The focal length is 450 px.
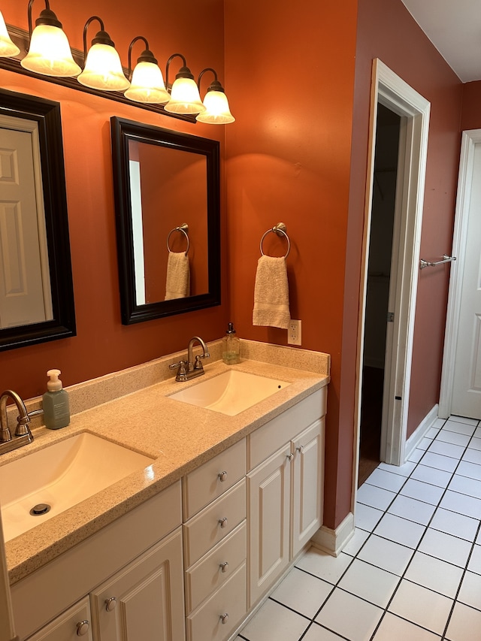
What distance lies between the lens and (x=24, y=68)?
53.5 inches

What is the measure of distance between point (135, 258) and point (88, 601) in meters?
1.15

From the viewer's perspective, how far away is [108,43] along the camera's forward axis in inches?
56.1

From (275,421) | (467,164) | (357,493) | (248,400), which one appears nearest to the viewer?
(275,421)

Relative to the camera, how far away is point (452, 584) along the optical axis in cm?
195

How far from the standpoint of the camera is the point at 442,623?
176cm

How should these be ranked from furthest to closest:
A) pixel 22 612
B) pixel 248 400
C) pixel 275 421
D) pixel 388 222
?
pixel 388 222, pixel 248 400, pixel 275 421, pixel 22 612

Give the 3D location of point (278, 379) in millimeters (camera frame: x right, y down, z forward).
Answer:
(166, 257, 1990)

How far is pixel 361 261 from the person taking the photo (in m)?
2.04

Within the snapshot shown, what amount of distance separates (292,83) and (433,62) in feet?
3.84

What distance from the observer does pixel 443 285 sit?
330 cm

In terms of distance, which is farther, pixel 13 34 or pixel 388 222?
pixel 388 222

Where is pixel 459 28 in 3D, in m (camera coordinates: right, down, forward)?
(1.14, -1.52, 2.37)

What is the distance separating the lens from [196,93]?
5.69 ft

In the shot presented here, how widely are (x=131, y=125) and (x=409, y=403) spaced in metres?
2.32

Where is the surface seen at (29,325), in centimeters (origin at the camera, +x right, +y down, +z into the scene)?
(-67, 1, 145)

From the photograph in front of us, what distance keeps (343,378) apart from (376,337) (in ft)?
9.33

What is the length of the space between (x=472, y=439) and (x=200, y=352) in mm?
2261

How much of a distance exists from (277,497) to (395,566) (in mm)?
755

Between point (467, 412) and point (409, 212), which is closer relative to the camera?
point (409, 212)

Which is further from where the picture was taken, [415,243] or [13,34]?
[415,243]

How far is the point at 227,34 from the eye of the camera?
2.10 meters

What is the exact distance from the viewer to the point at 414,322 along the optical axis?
278 cm
